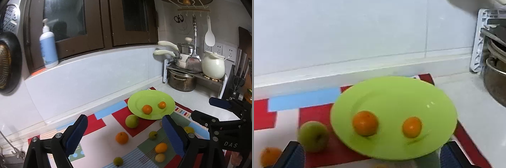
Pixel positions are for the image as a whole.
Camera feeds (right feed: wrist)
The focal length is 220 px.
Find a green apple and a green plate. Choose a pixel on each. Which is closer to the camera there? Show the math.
Green apple: pixel (313, 135), depth: about 30.9 cm
Green plate: pixel (394, 95), depth: about 43.7 cm
Comparison: 30.9 < 43.7
Answer: green apple
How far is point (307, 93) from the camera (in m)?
0.45
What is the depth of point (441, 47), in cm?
49.2
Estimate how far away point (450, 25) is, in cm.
46.7
